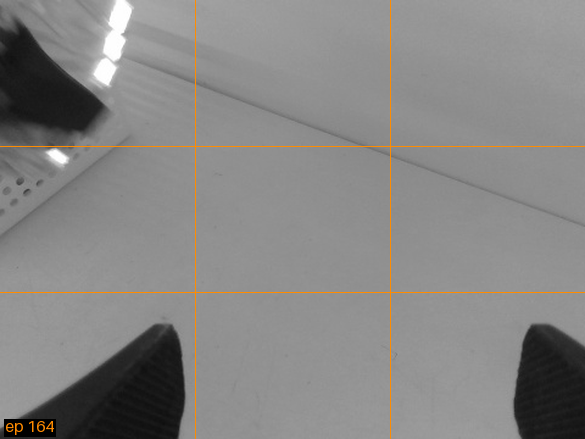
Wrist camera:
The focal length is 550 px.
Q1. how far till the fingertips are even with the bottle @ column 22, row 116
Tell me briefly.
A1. 17.3 centimetres along the approach axis.

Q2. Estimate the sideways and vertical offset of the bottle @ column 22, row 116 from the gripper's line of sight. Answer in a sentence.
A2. Move 15.5 centimetres to the left and 2.3 centimetres up.

